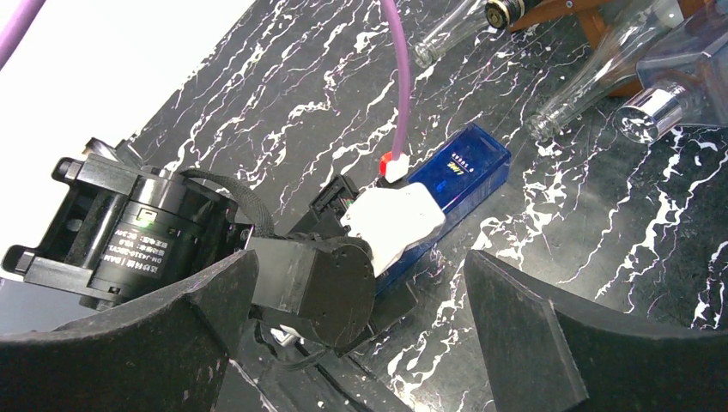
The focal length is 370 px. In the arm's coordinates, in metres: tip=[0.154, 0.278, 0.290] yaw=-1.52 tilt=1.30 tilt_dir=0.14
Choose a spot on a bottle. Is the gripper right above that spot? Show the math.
Bottle: at (651, 17)
Where the gripper would land: (439, 329)
Gap right in the image ≈ 0.229 m
Gap up in the image ≈ 0.253 m
Image right, in the arm's axes = (cos(yaw), sin(yaw)) = (cos(-1.52), sin(-1.52)) = (0.051, -0.999)
Image up, in the arm's axes = (-sin(yaw), cos(yaw)) = (0.999, 0.051)
Move = gap right × image right + gap up × image up = 0.229 × (0.051, -0.999) + 0.253 × (0.999, 0.051) = (0.264, -0.216) m
Goal = tip + move = (0.154, 0.278) + (0.264, -0.216) = (0.418, 0.062) m
Length of the move = √(0.264² + (-0.216)²) = 0.341 m
Lined up (within 0.02 m)? 0.341 ≥ 0.02, so no
